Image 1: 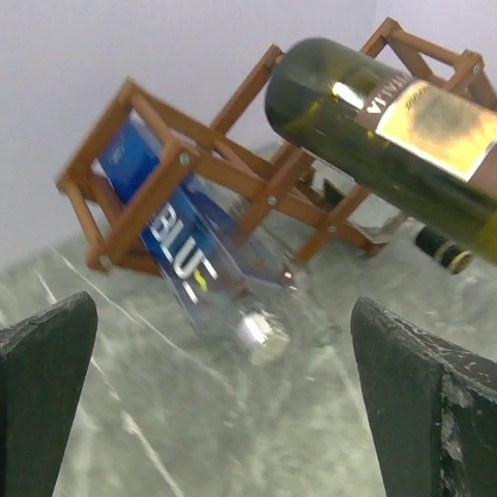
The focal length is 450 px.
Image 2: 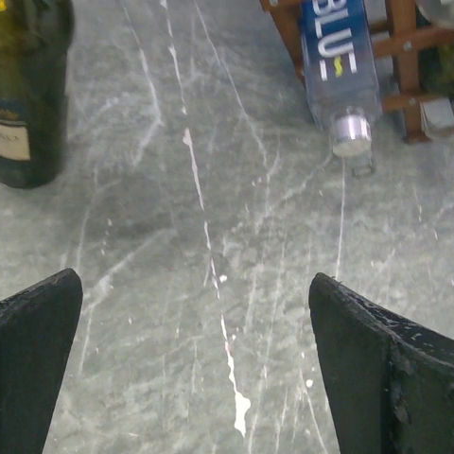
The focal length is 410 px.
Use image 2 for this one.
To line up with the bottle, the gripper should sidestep right.
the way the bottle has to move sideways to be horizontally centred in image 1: left.
